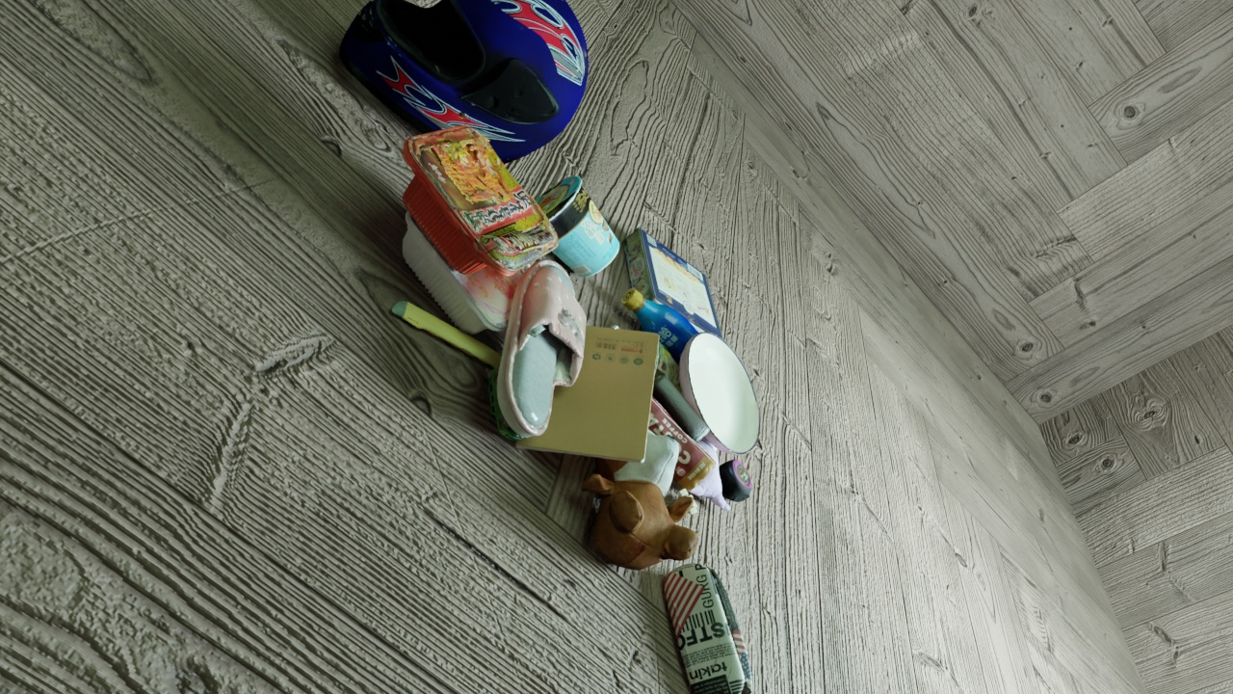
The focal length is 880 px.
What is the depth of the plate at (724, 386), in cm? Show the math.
Edge pixels: (692, 337), (748, 451)
Physical size ≈ 19.0 cm
Size in pixels = √((748 − 692)² + (451 − 337)²) = 127 px
Depth = focal length × physical size / size in pixels = 880 × 19.0 / 127 = 131.7 cm
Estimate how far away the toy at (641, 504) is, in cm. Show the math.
Edge pixels: (647, 433), (646, 567)
Physical size ≈ 15.8 cm
Size in pixels = √((647 − 646)² + (567 − 433)²) = 134 px
Depth = focal length × physical size / size in pixels = 880 × 15.8 / 134 = 103.8 cm
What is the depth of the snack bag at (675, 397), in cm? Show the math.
Edge pixels: (659, 345), (704, 439)
Physical size ≈ 15.7 cm
Size in pixels = √((704 − 659)² + (439 − 345)²) = 104 px
Depth = focal length × physical size / size in pixels = 880 × 15.7 / 104 = 132.8 cm
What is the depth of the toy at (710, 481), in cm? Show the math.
Edge pixels: (706, 442), (719, 508)
Physical size ≈ 9.5 cm
Size in pixels = √((719 − 706)² + (508 − 442)²) = 67 px
Depth = focal length × physical size / size in pixels = 880 × 9.5 / 67 = 124.8 cm
